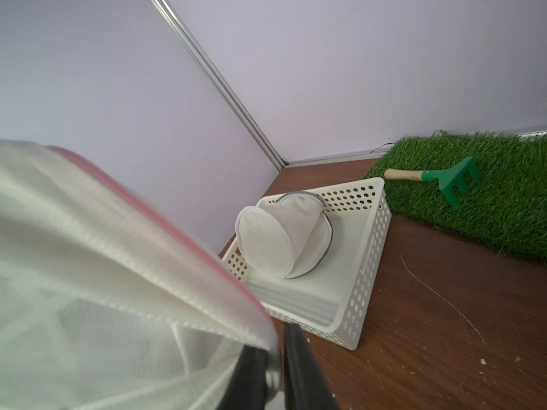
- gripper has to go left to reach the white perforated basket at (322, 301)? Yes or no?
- No
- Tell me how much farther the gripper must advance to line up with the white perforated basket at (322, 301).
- 0.232 m
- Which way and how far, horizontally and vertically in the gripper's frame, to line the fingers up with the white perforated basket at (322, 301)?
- Right: 0.097 m; down: 0.230 m
